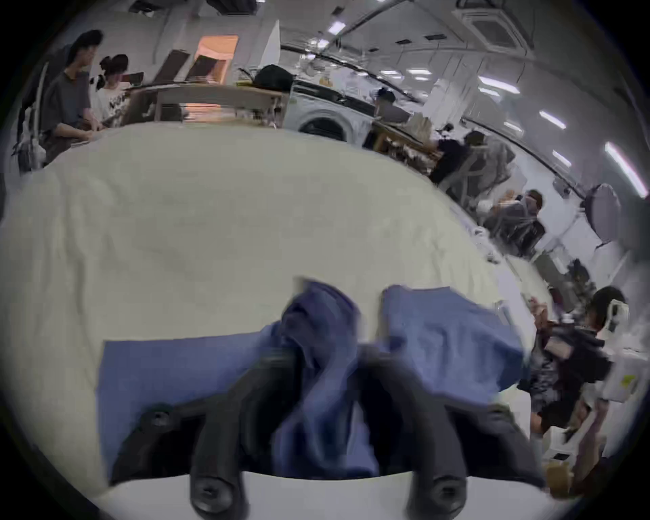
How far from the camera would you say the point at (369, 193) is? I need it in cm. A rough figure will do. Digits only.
42

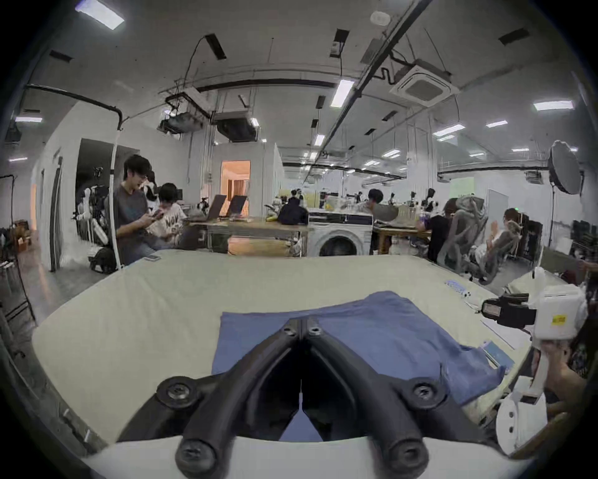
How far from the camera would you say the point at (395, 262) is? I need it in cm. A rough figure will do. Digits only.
108

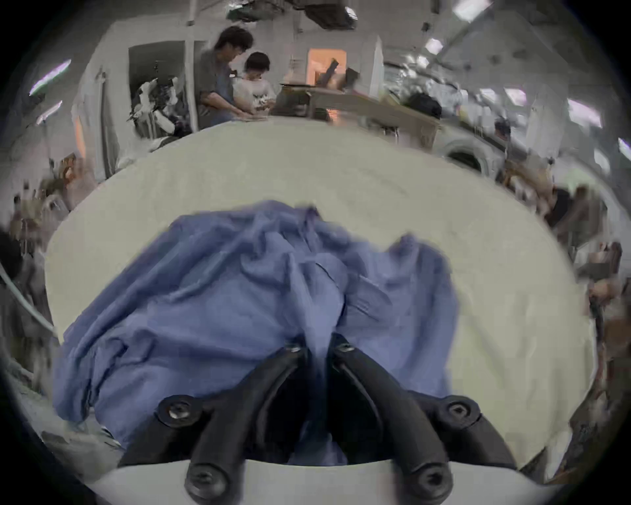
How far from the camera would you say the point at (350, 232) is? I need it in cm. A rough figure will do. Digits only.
16

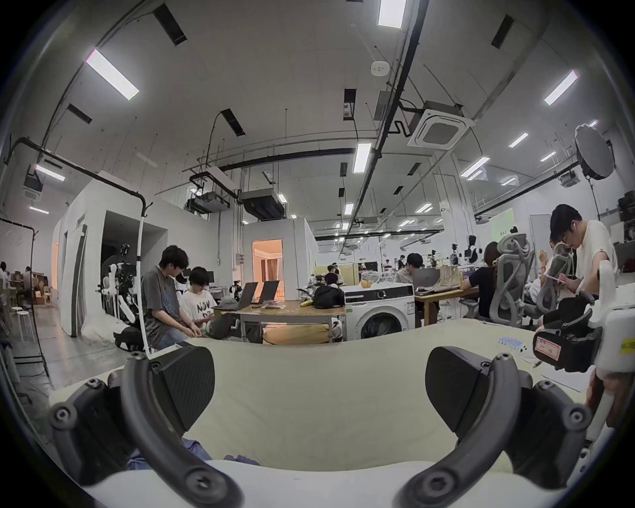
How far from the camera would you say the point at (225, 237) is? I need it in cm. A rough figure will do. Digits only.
555

